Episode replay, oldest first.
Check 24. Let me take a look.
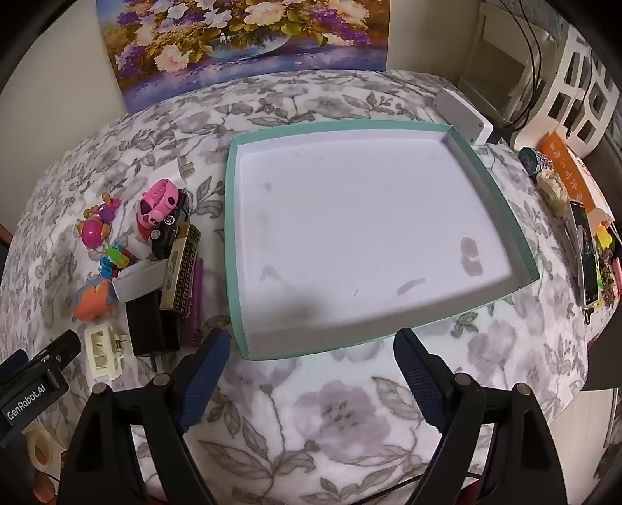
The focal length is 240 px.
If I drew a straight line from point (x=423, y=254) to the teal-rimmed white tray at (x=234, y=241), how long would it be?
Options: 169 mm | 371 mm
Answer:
169 mm
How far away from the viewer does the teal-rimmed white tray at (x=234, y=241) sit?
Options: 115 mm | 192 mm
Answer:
192 mm
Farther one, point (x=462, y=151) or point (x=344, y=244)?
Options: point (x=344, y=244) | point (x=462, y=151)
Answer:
point (x=462, y=151)
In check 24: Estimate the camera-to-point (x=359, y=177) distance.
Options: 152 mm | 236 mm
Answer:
236 mm
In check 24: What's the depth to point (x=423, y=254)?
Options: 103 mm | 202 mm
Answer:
202 mm
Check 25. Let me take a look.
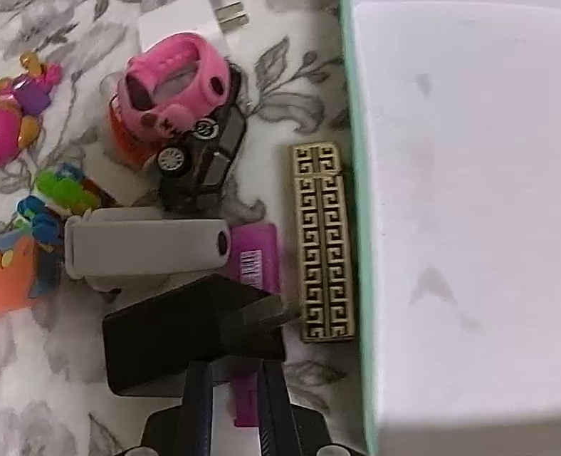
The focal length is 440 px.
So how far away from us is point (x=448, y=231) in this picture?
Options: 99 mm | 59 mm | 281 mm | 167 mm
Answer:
167 mm
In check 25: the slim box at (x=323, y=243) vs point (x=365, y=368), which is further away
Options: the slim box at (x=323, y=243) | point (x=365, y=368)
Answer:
the slim box at (x=323, y=243)
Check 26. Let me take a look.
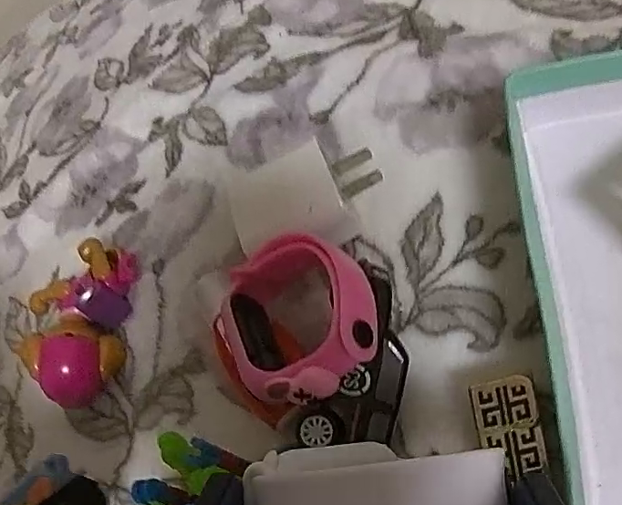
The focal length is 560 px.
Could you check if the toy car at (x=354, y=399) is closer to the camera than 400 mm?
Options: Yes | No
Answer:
Yes
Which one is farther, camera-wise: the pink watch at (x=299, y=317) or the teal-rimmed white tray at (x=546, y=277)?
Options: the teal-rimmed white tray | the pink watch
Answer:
the pink watch
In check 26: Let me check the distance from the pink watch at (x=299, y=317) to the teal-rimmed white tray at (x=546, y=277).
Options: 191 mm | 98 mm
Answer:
98 mm
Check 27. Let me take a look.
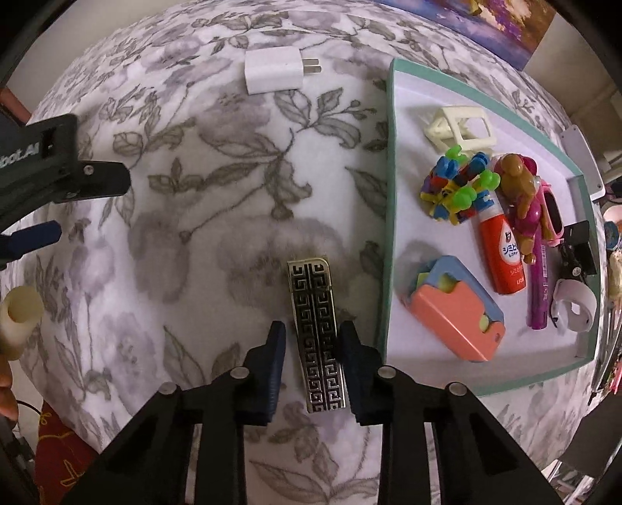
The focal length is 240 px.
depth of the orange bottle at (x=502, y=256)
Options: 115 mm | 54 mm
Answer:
115 mm
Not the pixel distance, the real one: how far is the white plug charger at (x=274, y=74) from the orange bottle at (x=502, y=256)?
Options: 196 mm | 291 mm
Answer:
196 mm
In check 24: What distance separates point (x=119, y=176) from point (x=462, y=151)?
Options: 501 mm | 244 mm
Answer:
501 mm
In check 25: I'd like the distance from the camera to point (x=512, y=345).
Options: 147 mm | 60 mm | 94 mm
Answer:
147 mm
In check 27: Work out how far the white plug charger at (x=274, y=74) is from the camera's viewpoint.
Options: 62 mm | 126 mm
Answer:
126 mm
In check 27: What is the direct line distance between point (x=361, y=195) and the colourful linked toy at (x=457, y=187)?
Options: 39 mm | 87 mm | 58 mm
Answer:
58 mm
